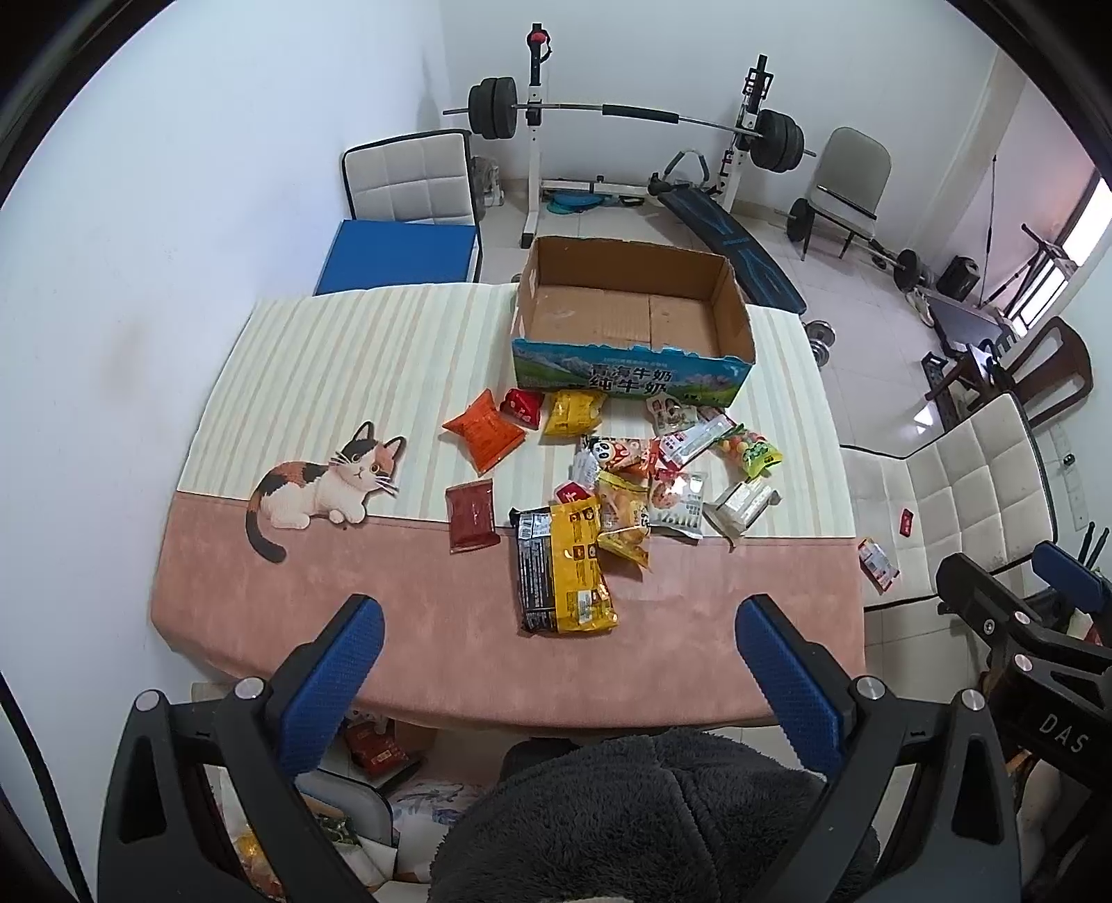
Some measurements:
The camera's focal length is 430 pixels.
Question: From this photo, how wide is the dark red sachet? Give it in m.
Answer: Around 0.060 meters

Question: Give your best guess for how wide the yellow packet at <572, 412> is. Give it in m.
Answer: Around 0.075 meters

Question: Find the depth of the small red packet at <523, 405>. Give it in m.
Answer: Around 0.605 meters

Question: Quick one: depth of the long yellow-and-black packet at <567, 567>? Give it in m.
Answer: Around 0.509 meters

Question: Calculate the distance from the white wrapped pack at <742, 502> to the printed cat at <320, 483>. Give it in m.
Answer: Around 0.604 meters

